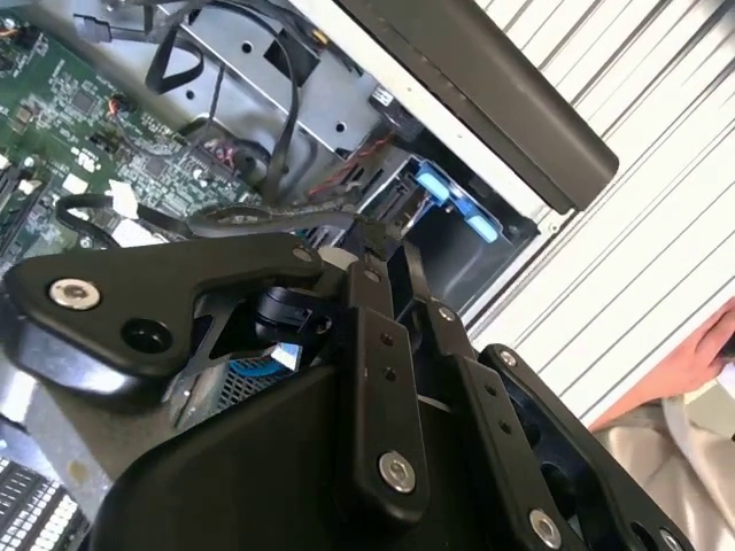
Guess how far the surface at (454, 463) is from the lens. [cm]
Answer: 8.0cm.
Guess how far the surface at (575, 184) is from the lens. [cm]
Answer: 19.6cm.
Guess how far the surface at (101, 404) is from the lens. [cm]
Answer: 6.5cm.
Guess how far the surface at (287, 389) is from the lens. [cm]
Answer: 7.9cm.
